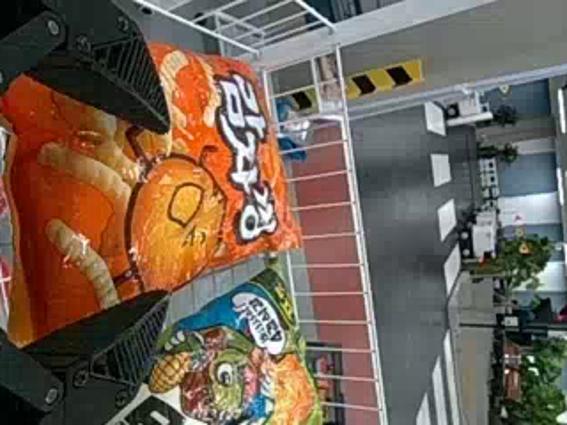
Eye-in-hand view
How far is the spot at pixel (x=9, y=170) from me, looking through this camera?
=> 0.159 m
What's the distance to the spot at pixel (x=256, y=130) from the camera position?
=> 0.277 m
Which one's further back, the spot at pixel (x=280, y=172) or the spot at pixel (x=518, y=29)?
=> The spot at pixel (x=518, y=29)
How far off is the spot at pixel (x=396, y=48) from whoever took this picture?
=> 1.854 m
